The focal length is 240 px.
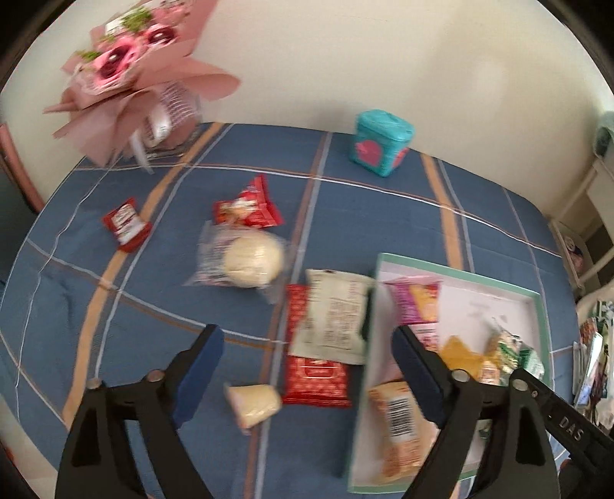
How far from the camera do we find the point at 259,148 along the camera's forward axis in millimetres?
359

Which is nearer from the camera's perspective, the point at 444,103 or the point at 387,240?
the point at 387,240

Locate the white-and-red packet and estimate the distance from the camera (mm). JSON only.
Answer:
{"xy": [330, 319], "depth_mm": 197}

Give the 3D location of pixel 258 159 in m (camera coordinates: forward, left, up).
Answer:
(0.341, 0.074, 0.165)

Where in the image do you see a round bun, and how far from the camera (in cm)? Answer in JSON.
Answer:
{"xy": [251, 259], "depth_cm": 20.3}

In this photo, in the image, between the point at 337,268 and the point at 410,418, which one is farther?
the point at 337,268

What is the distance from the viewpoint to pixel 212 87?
223 millimetres

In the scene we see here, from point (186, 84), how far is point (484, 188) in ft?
1.865

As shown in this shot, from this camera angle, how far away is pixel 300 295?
230 millimetres

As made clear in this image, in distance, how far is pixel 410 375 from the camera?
84 mm

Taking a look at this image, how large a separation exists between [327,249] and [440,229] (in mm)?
174

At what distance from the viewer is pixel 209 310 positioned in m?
0.220

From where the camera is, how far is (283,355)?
20.5cm

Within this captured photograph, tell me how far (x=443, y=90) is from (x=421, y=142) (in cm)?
12.8

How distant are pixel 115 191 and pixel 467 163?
27.61 inches

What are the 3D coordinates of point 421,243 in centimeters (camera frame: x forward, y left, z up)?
(27.9, -15.0, 2.7)

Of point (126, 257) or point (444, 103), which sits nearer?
point (126, 257)

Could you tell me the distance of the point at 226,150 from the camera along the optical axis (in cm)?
35.3

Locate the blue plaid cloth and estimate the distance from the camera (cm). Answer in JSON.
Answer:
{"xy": [154, 307], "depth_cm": 21.4}

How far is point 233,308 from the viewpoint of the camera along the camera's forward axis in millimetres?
224
